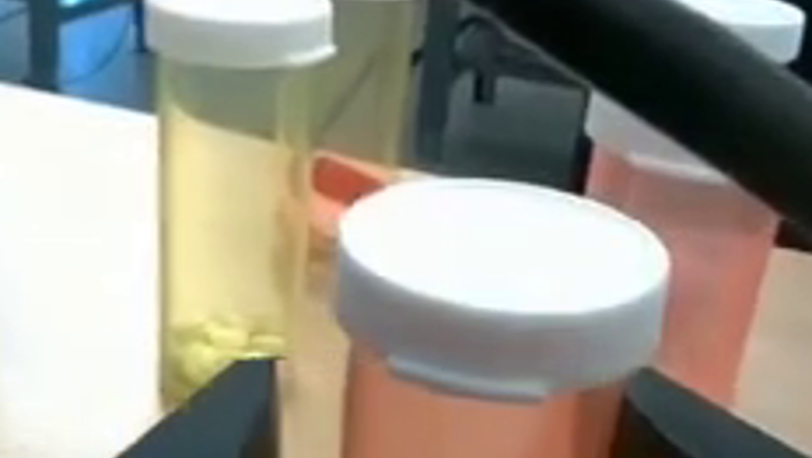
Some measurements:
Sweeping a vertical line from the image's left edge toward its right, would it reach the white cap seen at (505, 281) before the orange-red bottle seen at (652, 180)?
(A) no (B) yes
(B) yes
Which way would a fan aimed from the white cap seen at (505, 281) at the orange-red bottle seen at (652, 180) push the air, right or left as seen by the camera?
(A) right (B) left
(A) right
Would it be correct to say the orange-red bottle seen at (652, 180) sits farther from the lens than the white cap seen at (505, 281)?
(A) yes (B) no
(A) yes
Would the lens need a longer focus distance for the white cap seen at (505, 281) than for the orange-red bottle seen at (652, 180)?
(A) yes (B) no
(B) no
